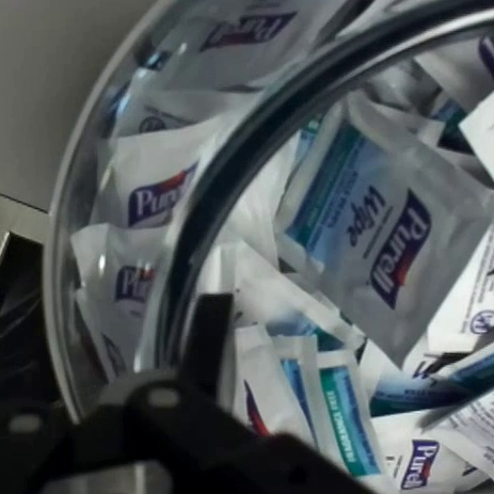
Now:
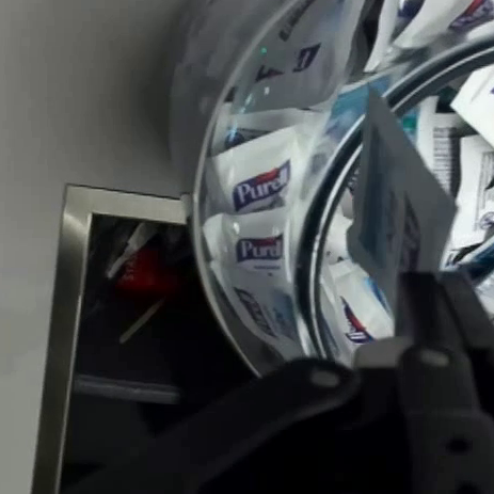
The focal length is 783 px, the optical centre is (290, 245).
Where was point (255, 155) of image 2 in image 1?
[167, 151]
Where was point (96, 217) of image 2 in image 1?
[13, 238]
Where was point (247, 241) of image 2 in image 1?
[130, 271]
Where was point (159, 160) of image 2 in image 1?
hidden
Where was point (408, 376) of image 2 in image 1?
on the gripper
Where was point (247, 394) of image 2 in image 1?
on the gripper
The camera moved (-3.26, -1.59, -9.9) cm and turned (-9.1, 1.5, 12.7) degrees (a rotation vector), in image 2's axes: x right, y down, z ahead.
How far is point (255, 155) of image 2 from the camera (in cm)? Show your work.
Same point in image 1: (167, 151)
Lens distortion: small
Corrected for the turn = (167, 151) rotated by (9.1, -1.5, -12.7) degrees = (110, 55)
Shift in x = 110 − 255 = -145 px
Pixels from centre = 110 − 290 = -180 px
Depth = (focal length × move right − pixels from centre × move ahead) ÷ shift = (783 × (-3.26) − (-180) × (-9.9)) ÷ (-145) = (-2552.58 − 1782) ÷ (-145) = -4334.58 ÷ (-145) = 29.9 cm
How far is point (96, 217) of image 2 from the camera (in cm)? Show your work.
Same point in image 1: (13, 238)
Lens distortion: small
Corrected for the turn = (13, 238) rotated by (9.1, -1.5, -12.7) degrees = (-21, 178)
Shift in x = -21 − 96 = -117 px
Pixels from centre = -21 − 290 = -311 px
Depth = (focal length × move right − pixels from centre × move ahead) ÷ shift = (783 × (-3.26) − (-311) × (-9.9)) ÷ (-117) = (-2552.58 − 3078.9) ÷ (-117) = -5631.48 ÷ (-117) = 48.1 cm
